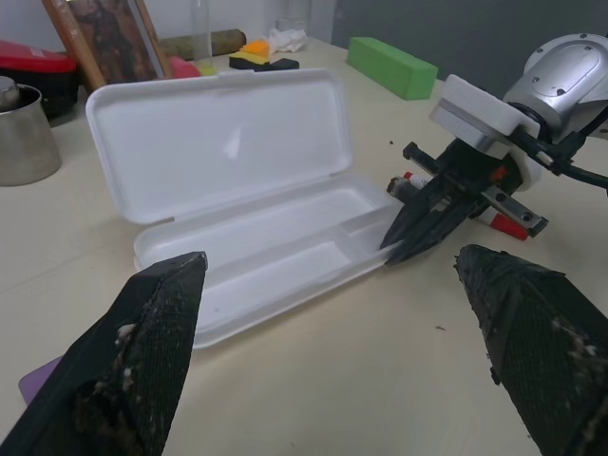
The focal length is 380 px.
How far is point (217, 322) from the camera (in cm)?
22.7
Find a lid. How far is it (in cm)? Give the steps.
Position in the image: (207, 157)
Endpoints: (210, 77), (230, 204)
Apparent size = √((230 − 210)² + (204 − 77)²) = 129 px
Actual size ≈ 9.9 cm
Depth = focal length × actual size / apparent size = 380 × 9.9 / 129 = 29.2 cm
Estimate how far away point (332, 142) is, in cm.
35.9
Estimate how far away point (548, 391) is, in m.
0.067
